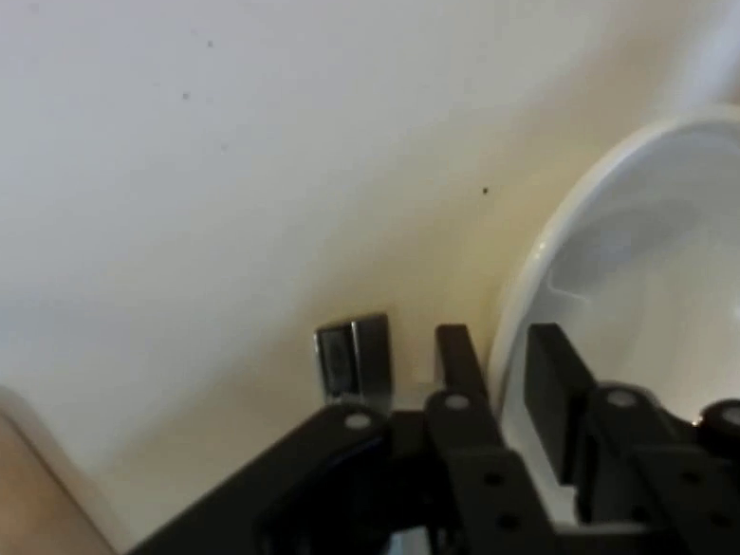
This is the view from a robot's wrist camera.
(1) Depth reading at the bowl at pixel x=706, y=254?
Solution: 19.4 centimetres
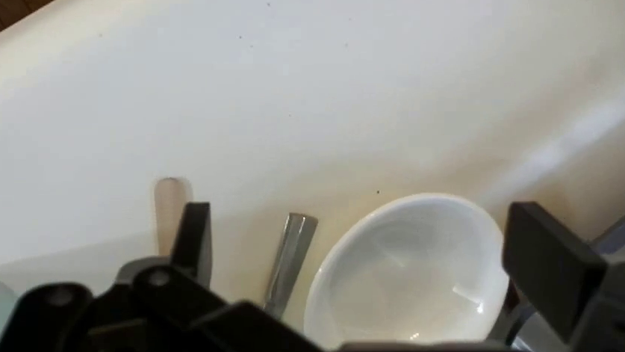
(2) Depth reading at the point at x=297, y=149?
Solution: 30.5 centimetres
